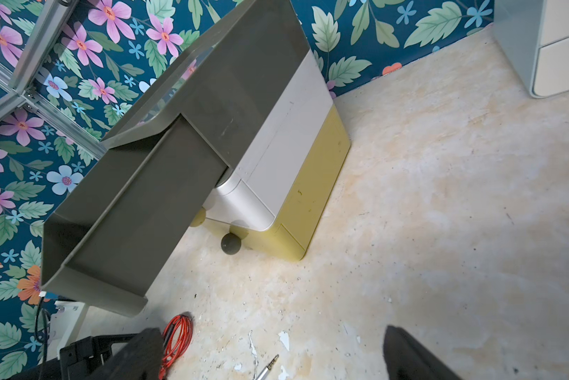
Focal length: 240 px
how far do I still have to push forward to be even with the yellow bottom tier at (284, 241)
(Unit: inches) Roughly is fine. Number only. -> 6
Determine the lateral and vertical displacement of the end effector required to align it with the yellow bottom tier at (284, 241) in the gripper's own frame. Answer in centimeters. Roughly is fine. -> right by 2; down by 7
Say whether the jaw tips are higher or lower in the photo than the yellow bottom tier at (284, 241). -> lower
